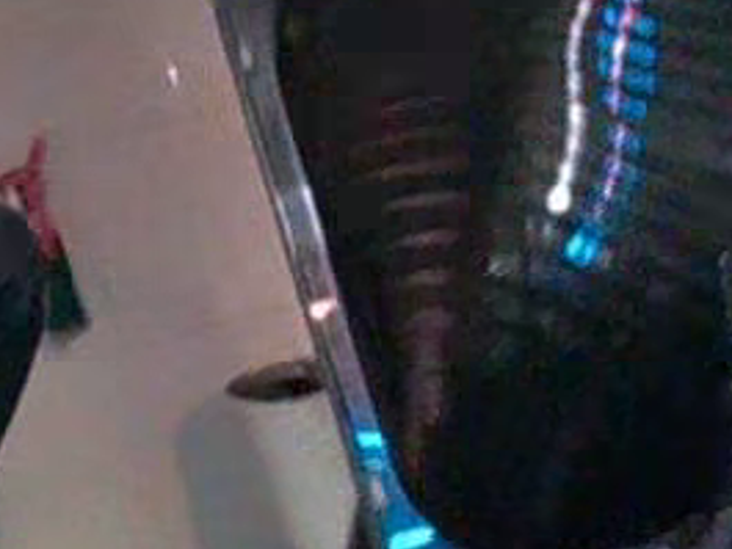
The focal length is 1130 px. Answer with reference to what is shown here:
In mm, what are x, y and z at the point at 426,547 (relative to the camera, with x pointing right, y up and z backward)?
(24, -109, -472)

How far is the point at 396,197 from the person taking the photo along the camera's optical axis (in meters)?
0.497

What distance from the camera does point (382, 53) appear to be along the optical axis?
1.673 ft

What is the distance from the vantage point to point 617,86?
490 mm

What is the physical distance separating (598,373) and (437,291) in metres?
0.073

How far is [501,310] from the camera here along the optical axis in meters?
0.478

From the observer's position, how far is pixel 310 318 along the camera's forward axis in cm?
50.6

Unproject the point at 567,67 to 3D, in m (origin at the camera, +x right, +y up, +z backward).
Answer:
(0.088, 0.091, -0.493)

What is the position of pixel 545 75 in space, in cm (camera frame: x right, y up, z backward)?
(7.9, 8.8, -49.4)

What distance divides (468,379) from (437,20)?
16.1 cm

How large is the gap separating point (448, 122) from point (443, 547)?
0.584 ft

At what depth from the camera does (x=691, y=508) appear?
18.64 inches

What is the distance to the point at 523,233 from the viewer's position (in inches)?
18.97

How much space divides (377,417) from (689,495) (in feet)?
0.422

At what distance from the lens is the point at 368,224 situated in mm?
499

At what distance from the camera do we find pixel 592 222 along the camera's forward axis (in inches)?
18.89
